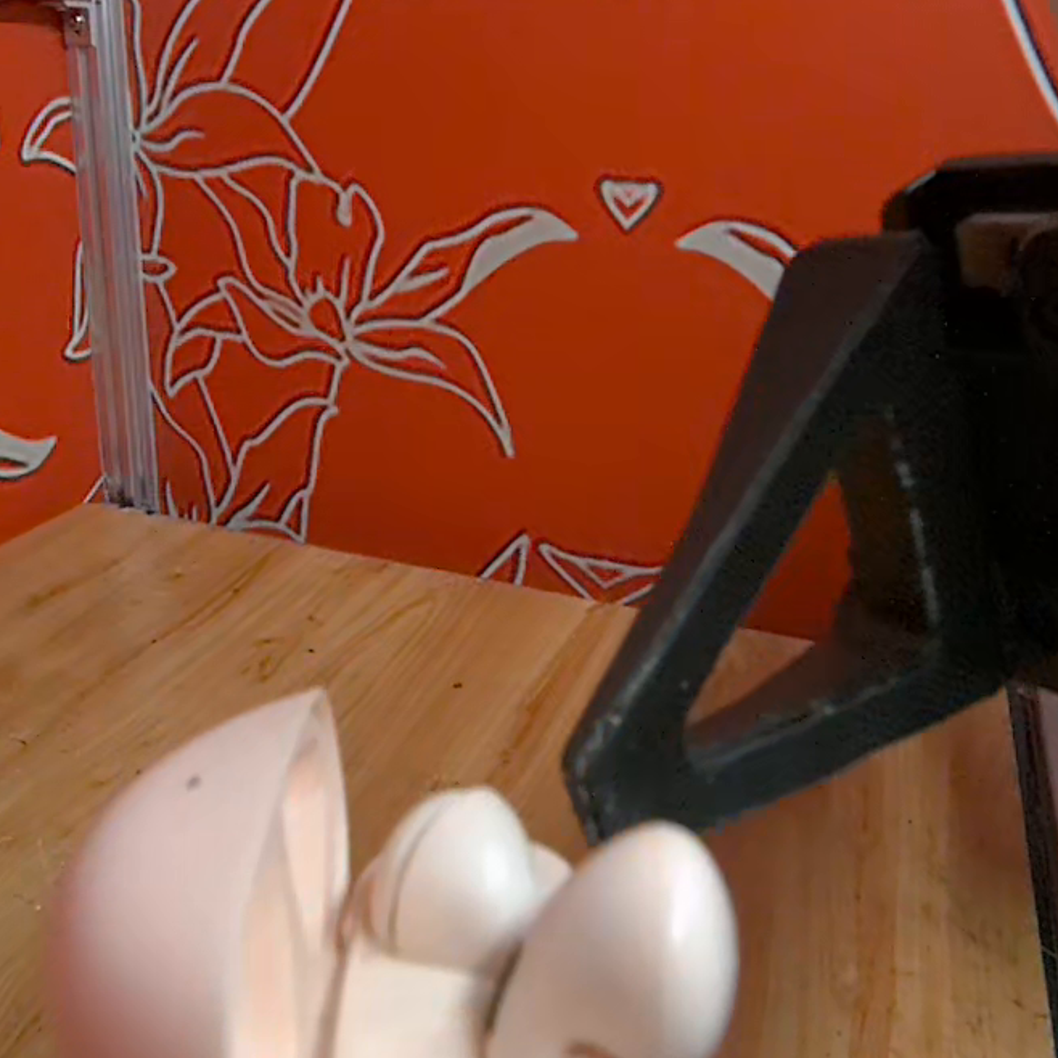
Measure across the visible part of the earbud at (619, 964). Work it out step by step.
True span ≈ 1.8 cm
Edge pixels: (500, 1000), (735, 931)
Span in the image = √((735 - 500)² + (1000 - 931)²) = 245 px
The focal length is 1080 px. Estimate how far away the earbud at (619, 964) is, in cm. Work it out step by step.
Distance = focal length · true span / span in the image = 1080 · 1.8 / 245 = 7.9 cm
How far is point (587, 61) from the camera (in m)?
0.746
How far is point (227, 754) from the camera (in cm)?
8.9
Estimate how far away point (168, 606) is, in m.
0.740
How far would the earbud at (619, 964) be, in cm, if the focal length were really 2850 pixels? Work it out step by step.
Distance = focal length · true span / span in the image = 2850 · 1.8 / 245 = 20.9 cm
